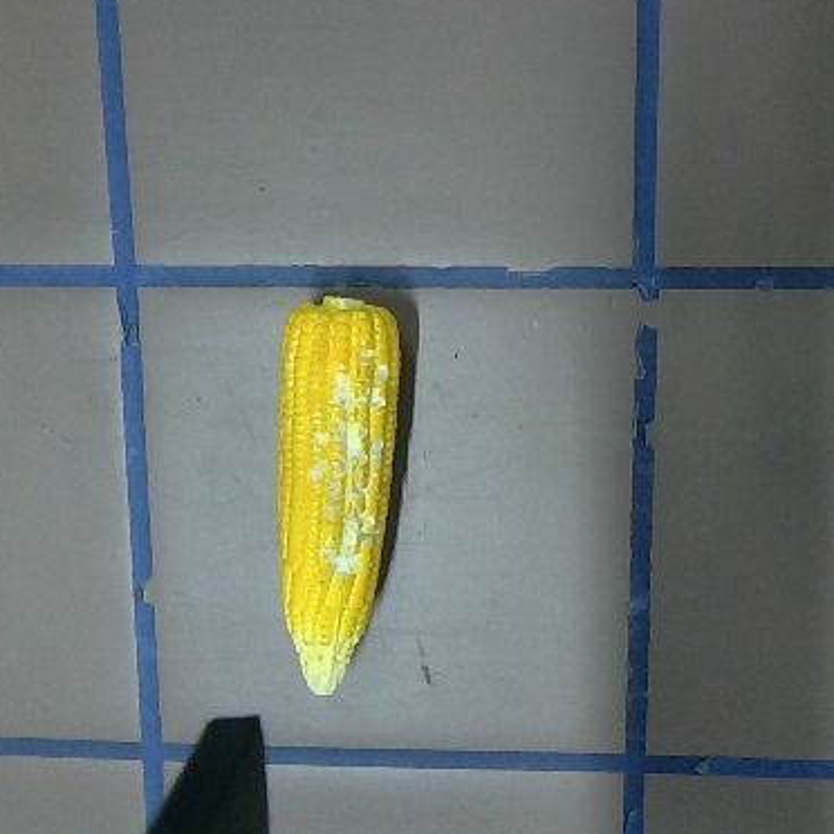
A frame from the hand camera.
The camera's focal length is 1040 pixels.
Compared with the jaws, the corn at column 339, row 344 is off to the left.
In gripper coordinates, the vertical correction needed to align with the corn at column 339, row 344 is 3.6 cm up.
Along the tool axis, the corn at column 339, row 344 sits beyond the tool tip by 28.5 cm.
